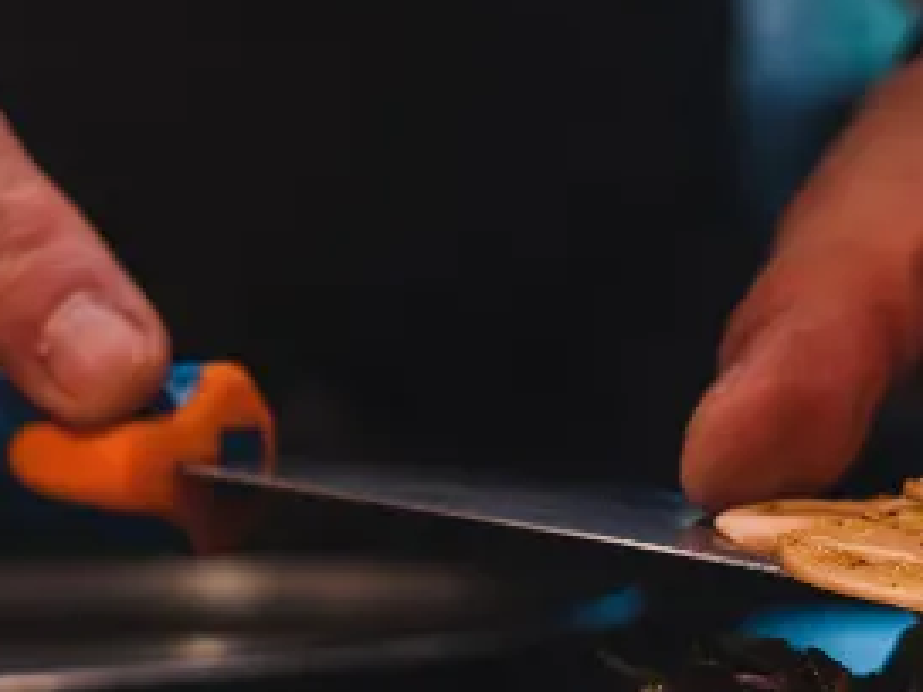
What is the direct line distance between the knife near (215, 479) and the knife blade near (503, 510)?
Options: 19 cm | 5 cm | 10 cm | 3 cm
5 cm
